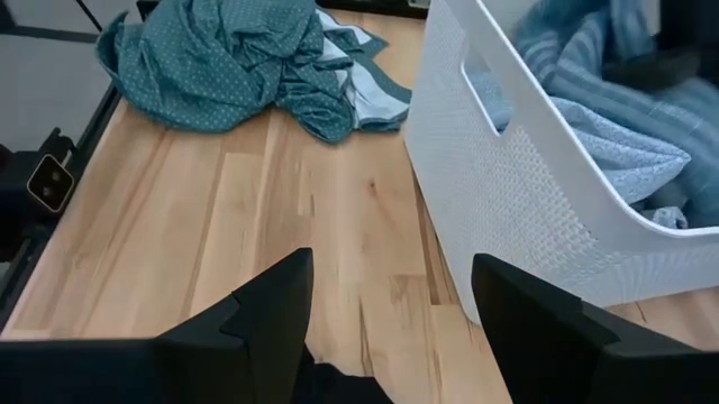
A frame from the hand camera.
| more distant of the spot at <218, 24> / the spot at <666, 116> | The spot at <218, 24>. |
| the spot at <19, 233> distance from lens | 33.7 centimeters. |
| the spot at <666, 116> → the spot at <555, 129> length | 13.2 centimeters. |
